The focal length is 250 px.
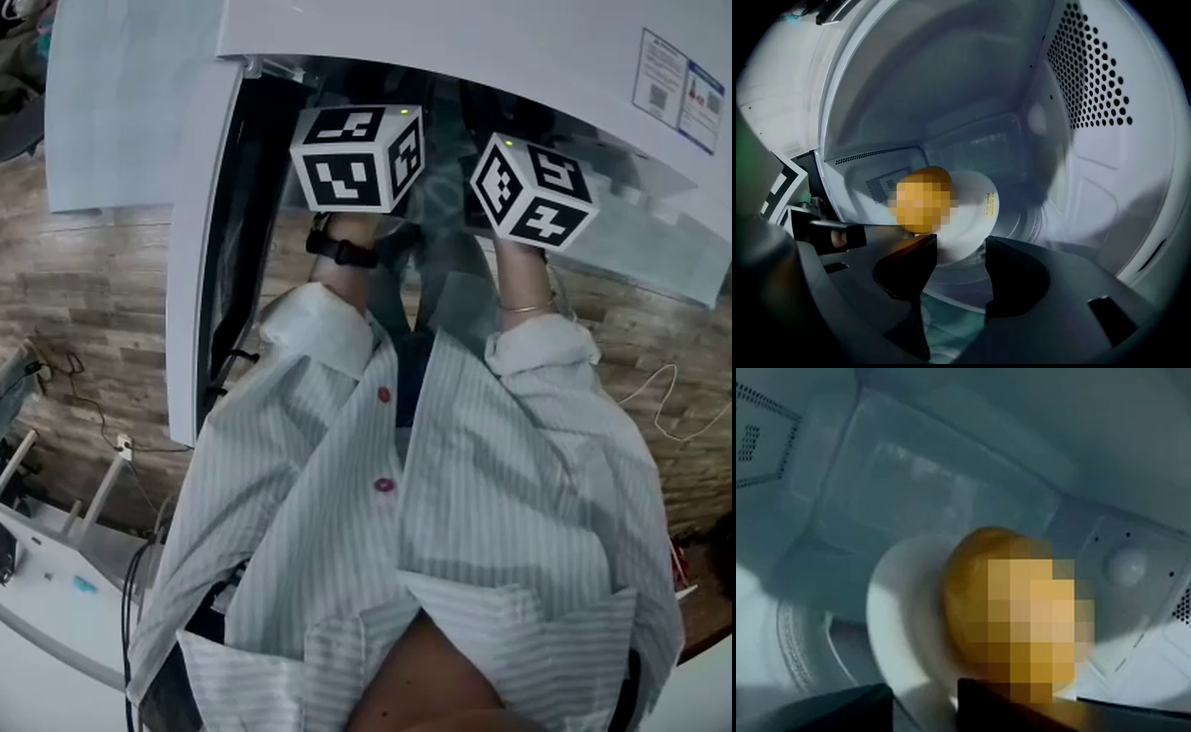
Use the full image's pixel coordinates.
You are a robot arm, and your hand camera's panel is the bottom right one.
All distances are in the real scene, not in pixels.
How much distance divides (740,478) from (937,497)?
0.213 m

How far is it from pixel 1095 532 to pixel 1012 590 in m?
0.218

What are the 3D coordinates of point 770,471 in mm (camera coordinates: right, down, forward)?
(-139, -60, 152)

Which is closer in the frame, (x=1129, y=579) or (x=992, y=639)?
(x=992, y=639)

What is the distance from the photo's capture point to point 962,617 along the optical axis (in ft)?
0.354

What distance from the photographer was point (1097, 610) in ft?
0.788

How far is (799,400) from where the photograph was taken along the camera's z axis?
143 mm

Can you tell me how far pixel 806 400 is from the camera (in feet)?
0.502

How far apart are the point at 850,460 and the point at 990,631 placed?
233 millimetres

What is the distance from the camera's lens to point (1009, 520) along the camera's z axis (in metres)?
0.337

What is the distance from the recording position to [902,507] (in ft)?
0.946

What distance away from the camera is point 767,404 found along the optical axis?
105 mm

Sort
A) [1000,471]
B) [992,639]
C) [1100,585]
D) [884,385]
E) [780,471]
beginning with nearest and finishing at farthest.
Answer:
[992,639], [780,471], [884,385], [1100,585], [1000,471]

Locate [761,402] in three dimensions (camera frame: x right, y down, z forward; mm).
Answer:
(-103, -81, 100)

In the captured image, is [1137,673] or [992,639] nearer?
[992,639]

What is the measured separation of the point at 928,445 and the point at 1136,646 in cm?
28.1

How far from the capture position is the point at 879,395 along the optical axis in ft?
0.745
